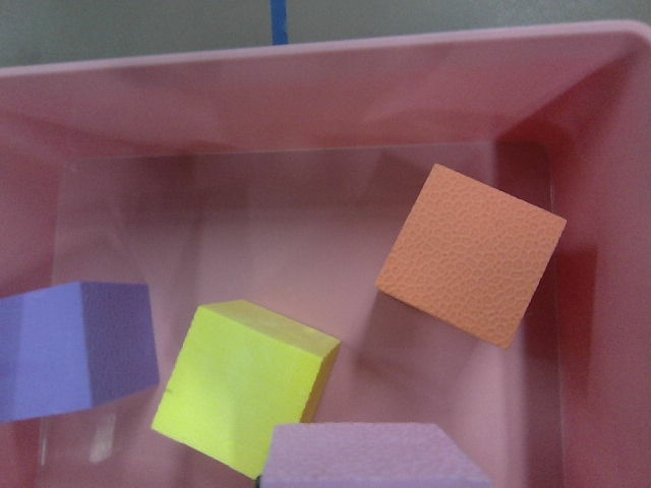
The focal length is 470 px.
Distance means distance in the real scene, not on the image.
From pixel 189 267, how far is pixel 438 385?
159mm

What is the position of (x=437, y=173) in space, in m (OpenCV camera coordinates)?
(0.049, -0.030, 0.206)

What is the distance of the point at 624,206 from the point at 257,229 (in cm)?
18.5

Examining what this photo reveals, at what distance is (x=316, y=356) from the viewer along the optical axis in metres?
0.20

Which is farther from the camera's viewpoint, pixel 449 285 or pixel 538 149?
pixel 538 149

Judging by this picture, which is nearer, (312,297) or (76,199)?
(312,297)

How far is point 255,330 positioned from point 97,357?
0.09m

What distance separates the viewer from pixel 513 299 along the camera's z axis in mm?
194

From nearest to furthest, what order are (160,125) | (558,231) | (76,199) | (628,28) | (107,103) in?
1. (628,28)
2. (558,231)
3. (107,103)
4. (160,125)
5. (76,199)

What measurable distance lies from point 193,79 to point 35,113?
0.10 meters

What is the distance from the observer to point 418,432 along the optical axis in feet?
0.38

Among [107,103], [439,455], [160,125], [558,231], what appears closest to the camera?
[439,455]

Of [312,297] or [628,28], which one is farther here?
[312,297]

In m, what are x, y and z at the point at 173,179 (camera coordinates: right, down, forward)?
(-0.095, -0.039, 0.292)

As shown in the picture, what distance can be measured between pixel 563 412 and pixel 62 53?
0.38 metres

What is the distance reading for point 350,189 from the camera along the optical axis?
0.27 m

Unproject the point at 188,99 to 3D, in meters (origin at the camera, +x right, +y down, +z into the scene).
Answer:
(-0.066, -0.069, 0.225)

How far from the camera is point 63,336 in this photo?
227 millimetres

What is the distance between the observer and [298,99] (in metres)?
0.22

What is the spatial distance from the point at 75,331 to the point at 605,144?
0.26 m

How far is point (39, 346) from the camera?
22.8 centimetres

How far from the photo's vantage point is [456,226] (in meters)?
0.20

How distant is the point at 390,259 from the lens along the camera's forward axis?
0.670ft
